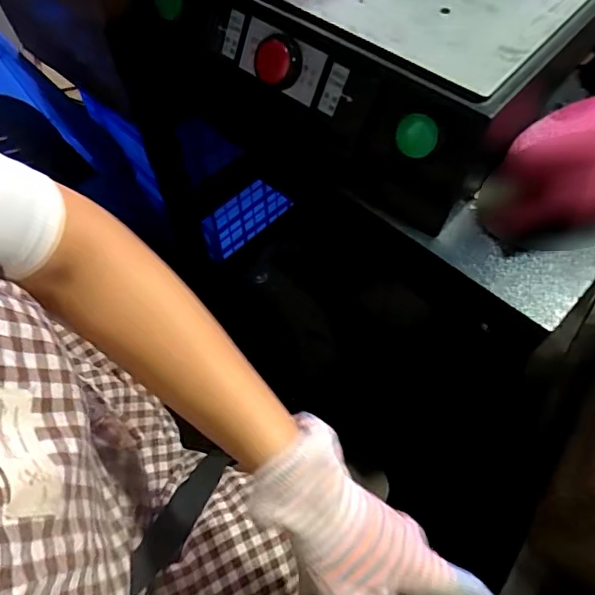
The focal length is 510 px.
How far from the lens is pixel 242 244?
1141 mm

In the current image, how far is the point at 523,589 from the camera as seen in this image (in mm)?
510

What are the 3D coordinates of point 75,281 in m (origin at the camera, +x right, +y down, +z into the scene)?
(-0.136, -0.010, 0.307)

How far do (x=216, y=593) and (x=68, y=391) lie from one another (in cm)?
24.7

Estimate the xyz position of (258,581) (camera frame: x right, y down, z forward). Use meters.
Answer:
(-0.034, 0.235, 0.433)

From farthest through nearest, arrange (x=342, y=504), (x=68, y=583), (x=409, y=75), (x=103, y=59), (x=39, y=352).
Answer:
(x=103, y=59), (x=409, y=75), (x=342, y=504), (x=39, y=352), (x=68, y=583)

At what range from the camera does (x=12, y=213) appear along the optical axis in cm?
26.9

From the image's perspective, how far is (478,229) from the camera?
0.41 metres

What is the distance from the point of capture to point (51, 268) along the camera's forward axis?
303 millimetres

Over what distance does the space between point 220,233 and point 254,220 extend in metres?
0.09

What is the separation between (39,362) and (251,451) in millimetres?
127

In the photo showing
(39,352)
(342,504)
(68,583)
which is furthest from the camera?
(342,504)

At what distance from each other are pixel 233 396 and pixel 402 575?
13.6 centimetres

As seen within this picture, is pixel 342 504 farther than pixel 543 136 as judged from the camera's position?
No

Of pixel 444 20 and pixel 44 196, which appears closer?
pixel 44 196

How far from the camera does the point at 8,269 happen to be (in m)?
0.28

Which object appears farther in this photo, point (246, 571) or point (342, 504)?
point (246, 571)

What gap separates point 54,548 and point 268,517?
0.12 meters

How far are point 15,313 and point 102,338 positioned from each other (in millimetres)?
70

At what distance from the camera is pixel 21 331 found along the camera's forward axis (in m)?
0.25

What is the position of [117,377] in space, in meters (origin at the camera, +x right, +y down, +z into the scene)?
(-0.183, 0.080, 0.513)

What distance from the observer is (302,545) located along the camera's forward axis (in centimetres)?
29.3

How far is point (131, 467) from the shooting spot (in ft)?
1.28
